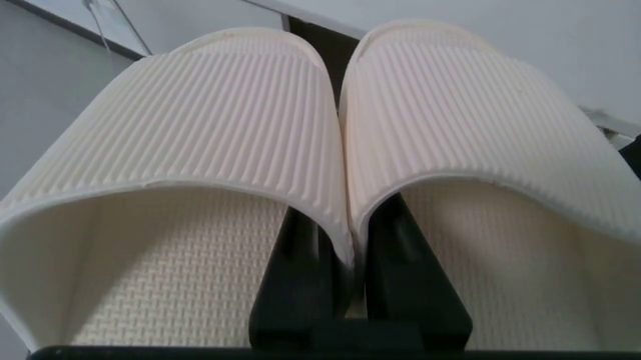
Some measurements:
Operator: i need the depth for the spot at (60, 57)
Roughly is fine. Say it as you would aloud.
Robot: one hundred fifty-one centimetres
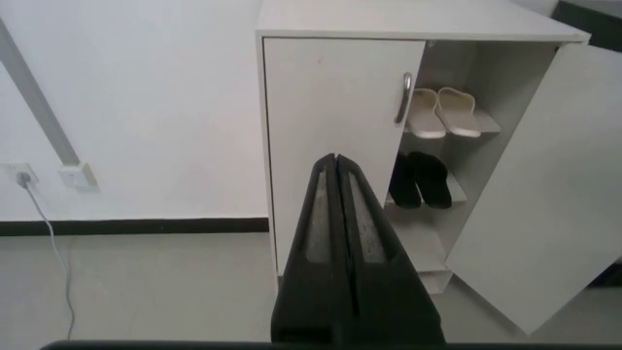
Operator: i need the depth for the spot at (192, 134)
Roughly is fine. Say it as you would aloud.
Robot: ninety-three centimetres
